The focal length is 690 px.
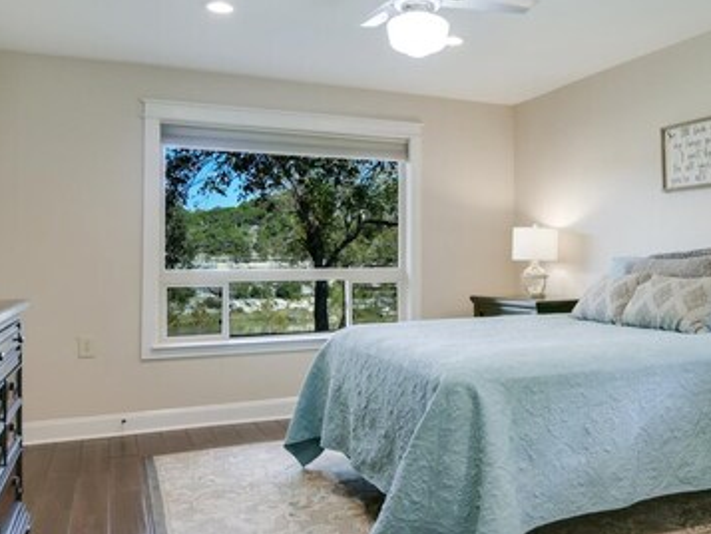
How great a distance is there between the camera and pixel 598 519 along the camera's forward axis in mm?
2743

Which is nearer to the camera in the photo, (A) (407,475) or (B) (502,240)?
(A) (407,475)

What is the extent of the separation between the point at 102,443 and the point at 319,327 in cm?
157

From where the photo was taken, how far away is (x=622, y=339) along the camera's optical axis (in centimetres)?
276

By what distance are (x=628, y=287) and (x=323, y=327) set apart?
7.70ft

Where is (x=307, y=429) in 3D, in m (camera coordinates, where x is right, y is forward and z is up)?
(-0.23, 3.55, -0.81)

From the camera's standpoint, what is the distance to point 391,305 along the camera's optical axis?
5.27 metres

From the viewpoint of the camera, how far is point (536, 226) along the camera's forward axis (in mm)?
5110

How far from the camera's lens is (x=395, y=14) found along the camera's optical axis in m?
2.42

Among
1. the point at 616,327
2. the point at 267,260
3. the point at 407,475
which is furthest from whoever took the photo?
the point at 267,260

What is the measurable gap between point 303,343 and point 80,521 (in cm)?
210

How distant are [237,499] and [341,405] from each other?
0.62 meters

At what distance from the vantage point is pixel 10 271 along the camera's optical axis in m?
4.34

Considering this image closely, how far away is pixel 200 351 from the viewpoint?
4679mm

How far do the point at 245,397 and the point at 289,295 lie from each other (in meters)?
0.76

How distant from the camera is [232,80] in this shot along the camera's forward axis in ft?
15.5

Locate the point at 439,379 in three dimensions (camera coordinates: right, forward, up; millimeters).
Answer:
(286, 2307, -377)

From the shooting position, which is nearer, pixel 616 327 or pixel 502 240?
pixel 616 327

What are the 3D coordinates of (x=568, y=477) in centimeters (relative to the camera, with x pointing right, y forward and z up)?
(74, 232, -72)

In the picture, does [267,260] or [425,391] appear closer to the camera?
[425,391]

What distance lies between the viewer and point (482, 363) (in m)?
2.34

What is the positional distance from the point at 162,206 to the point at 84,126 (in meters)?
0.65

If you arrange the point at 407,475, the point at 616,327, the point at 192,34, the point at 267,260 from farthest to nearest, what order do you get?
1. the point at 267,260
2. the point at 192,34
3. the point at 616,327
4. the point at 407,475
